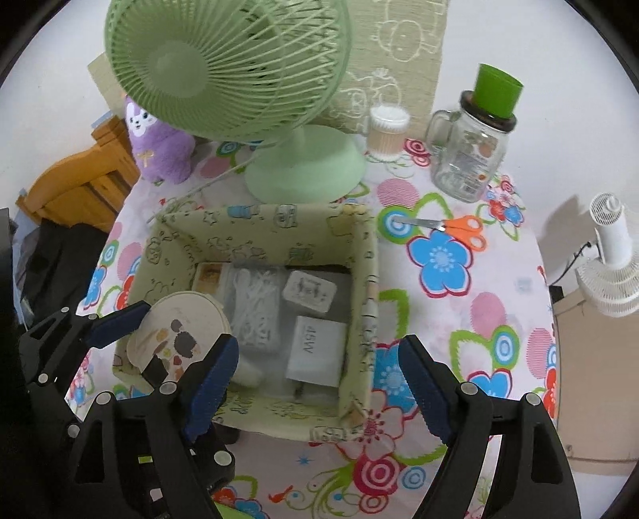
Question: Is the white plug adapter @ (308, 290) nearer the camera than the case @ (180, 335), or is it the reverse?
Answer: Going with the case.

Question: Next, the distance between the case @ (180, 335) and the white plug adapter @ (308, 290). Measure in inches.
Answer: approx 4.1 inches

Question: Is it the case that pixel (308, 94) lies farther from the camera than pixel (417, 131)? Yes or no?
Answer: no

Question: Of the two, pixel (339, 173) and pixel (262, 371), which one is farther back?
Answer: Pixel (339, 173) lies farther out.

Question: Which one is more in the foreground, pixel (198, 371) or pixel (301, 341)?
Answer: It looks like pixel (198, 371) is nearer.

